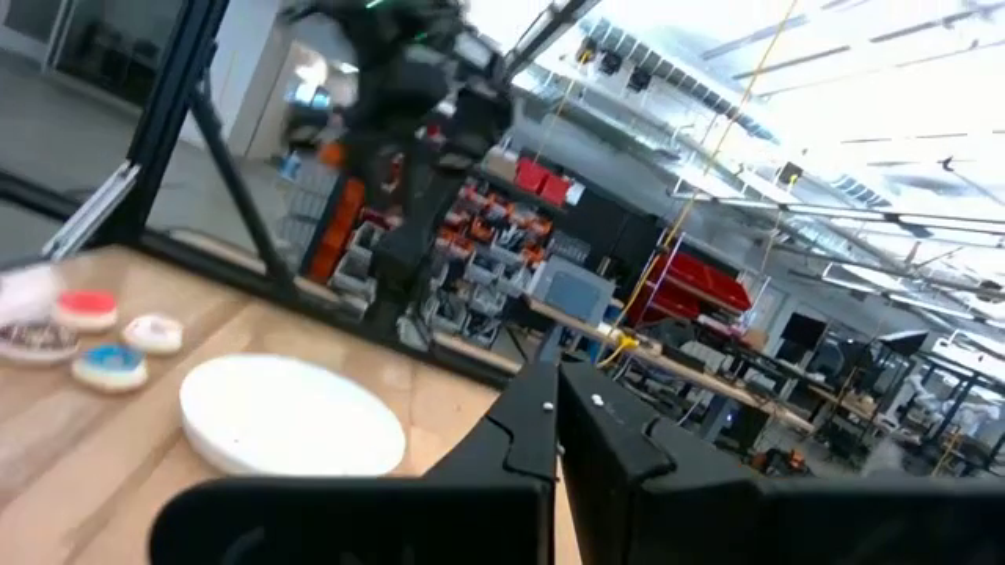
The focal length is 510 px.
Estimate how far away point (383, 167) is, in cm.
47.5
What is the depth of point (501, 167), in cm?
217.5
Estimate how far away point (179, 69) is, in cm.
60.1
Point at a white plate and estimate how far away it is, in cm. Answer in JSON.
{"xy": [280, 418], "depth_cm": 43.9}
